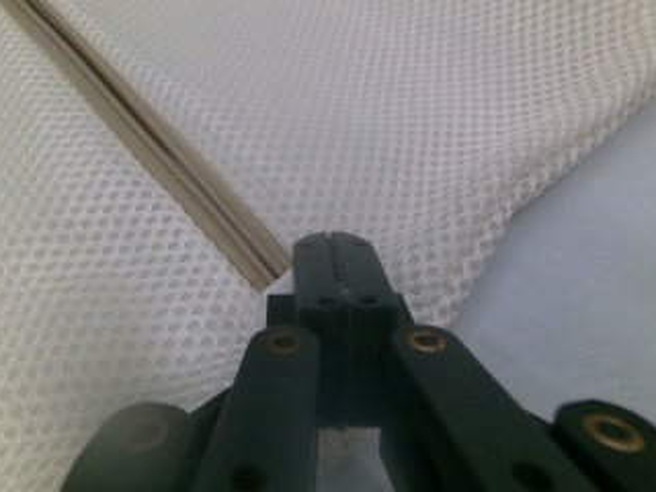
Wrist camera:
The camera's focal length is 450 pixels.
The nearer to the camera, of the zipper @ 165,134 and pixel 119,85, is the zipper @ 165,134.
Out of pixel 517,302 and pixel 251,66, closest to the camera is pixel 517,302.
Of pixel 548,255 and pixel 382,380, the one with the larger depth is pixel 548,255.
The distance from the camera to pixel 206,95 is 14.0 centimeters.
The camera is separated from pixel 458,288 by 9.2 centimeters.
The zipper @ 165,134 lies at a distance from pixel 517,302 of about 10.3 centimeters.
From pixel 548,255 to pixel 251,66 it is 11.3 centimeters.
